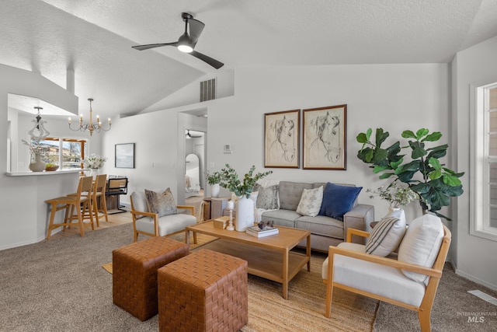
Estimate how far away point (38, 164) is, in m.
3.859
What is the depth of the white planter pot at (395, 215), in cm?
198.5
